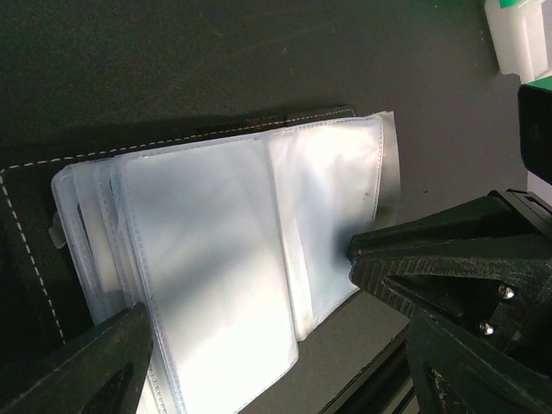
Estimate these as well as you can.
Q: So how far away from us is the spot at pixel (135, 116) in this picture? Report lengths in mm.
A: 104 mm
Q: The spot at pixel (338, 261) — depth? Report lengths in mm.
A: 171 mm
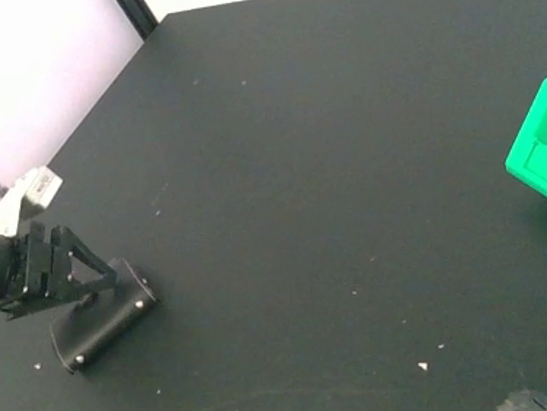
Q: So how far away from us is the spot at pixel (355, 258) in this picture? Report lengths in mm.
A: 468 mm
Q: The spot at pixel (391, 111) — depth? Report lengths in mm.
A: 564 mm
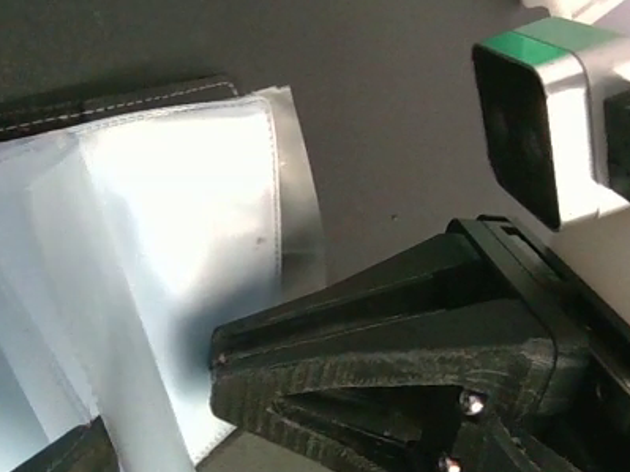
Q: So how far away from us is the spot at pixel (405, 303) in this picture? Report lengths in mm.
A: 175 mm
Q: The spot at pixel (324, 449) — depth? Report lengths in mm.
A: 160 mm
